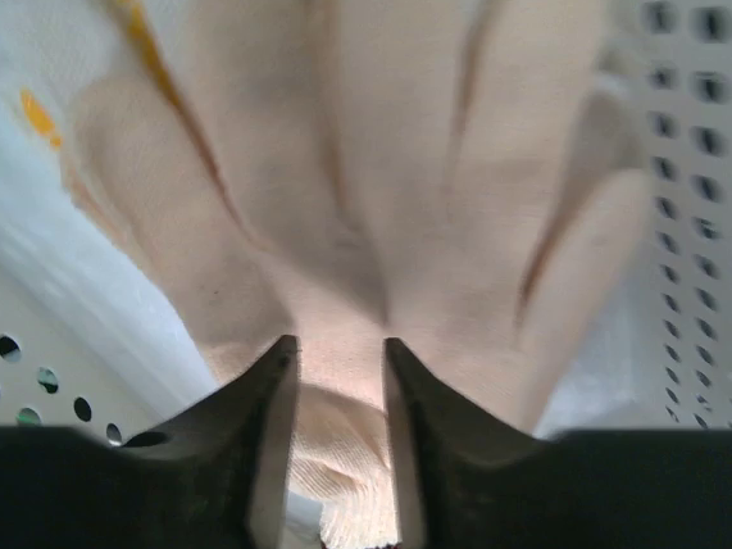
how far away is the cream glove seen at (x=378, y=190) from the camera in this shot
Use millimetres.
About 131 millimetres.
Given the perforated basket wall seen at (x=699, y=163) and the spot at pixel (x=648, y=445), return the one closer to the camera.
The spot at pixel (x=648, y=445), I think.
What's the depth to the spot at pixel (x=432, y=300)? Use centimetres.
It's 14.8 centimetres away.
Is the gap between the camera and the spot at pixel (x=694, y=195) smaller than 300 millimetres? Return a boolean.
True
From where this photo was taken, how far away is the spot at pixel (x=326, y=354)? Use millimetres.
153 millimetres, roughly.
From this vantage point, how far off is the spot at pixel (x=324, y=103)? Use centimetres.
Estimated at 12.0 centimetres.
